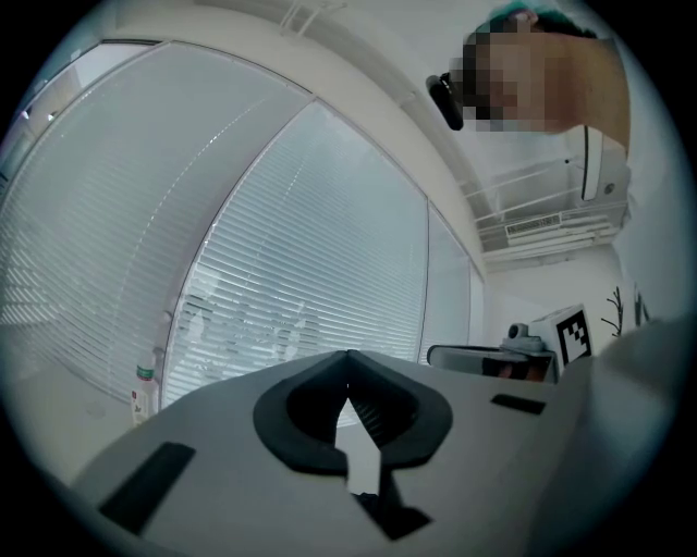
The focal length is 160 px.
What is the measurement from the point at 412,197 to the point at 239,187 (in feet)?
3.72

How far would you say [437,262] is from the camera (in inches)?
47.99

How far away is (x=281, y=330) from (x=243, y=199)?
43.7 centimetres

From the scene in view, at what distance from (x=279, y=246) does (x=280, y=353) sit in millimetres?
342

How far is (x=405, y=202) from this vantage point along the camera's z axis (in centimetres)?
105.1

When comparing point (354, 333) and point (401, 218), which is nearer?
point (354, 333)

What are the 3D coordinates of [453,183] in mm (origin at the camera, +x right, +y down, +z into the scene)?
(1671, -1496, 2151)

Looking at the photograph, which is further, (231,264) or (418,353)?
(418,353)

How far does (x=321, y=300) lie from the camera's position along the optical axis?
0.58m

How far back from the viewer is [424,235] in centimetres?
114.6

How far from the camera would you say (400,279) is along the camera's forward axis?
0.88m

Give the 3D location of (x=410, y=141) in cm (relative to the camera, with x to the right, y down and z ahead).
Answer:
(63.1, -139.3, 135.2)

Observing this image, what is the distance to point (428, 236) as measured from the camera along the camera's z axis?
3.882 ft

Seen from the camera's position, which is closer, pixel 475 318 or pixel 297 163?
pixel 297 163

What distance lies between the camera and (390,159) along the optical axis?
1.04 meters

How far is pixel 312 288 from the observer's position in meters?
0.56

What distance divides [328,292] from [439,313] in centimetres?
95.9

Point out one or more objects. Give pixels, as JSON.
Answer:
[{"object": "bottle", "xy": [143, 391]}]
